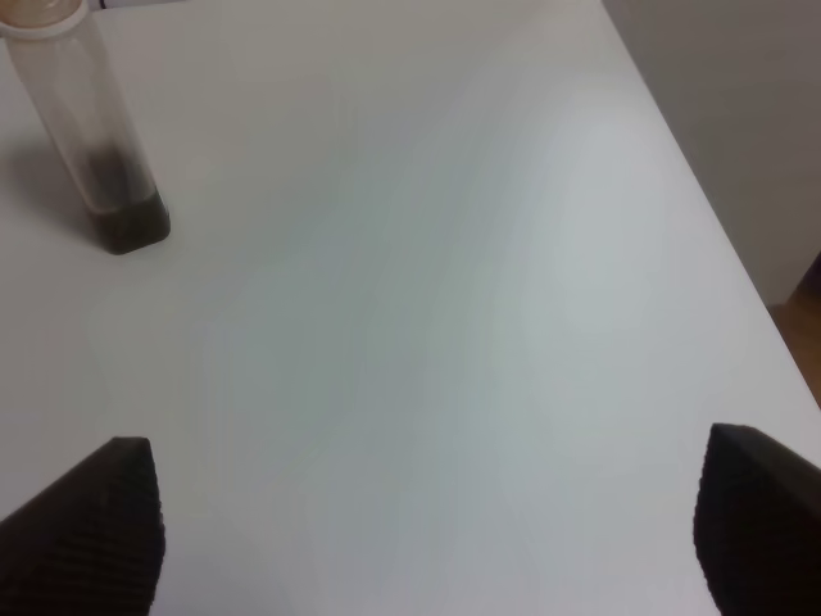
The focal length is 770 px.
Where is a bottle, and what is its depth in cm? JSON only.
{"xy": [58, 54], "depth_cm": 35.9}
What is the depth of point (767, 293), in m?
1.138
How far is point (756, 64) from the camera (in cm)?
81.5
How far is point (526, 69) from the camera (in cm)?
56.4
